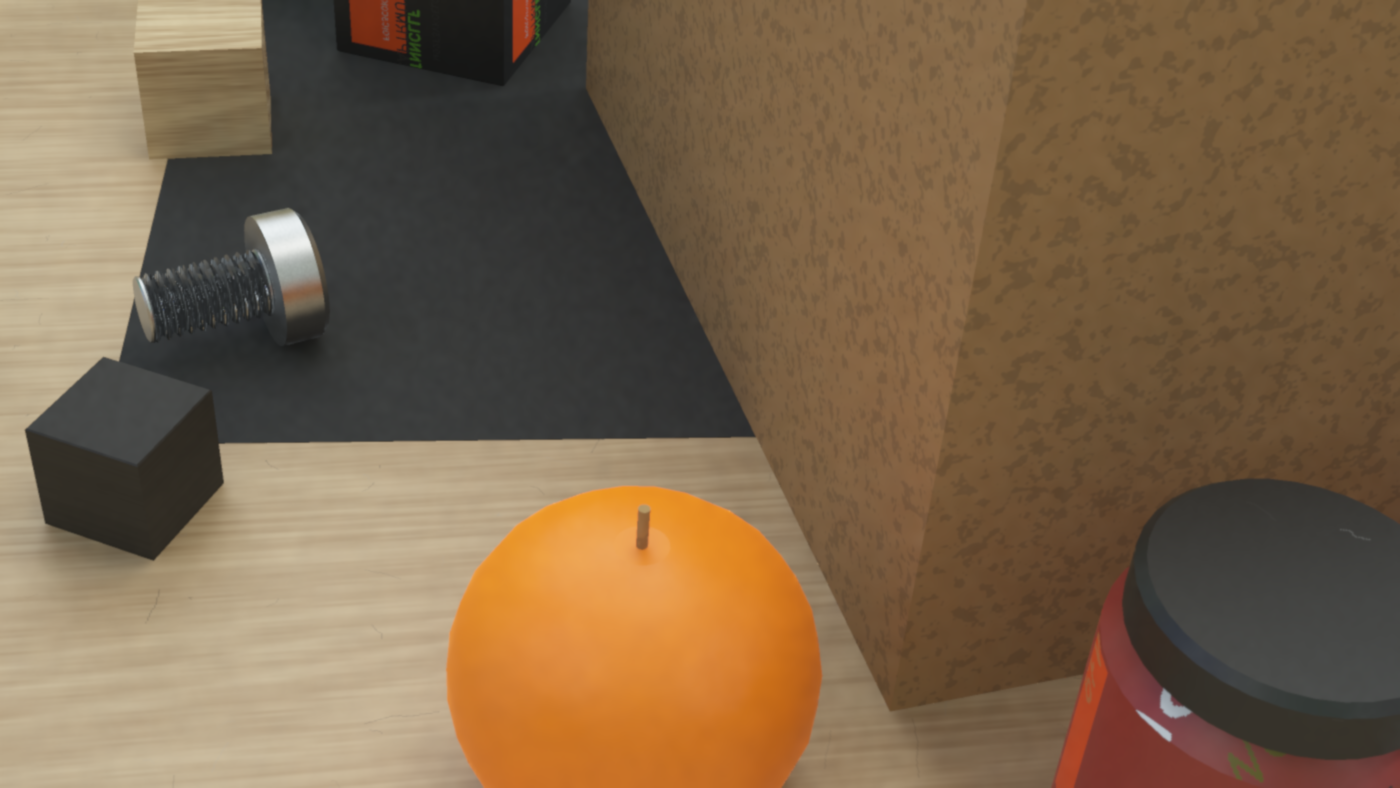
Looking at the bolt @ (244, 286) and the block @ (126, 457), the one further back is the bolt.
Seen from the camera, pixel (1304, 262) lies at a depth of 38.7 centimeters.
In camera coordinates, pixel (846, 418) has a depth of 44.4 centimeters.
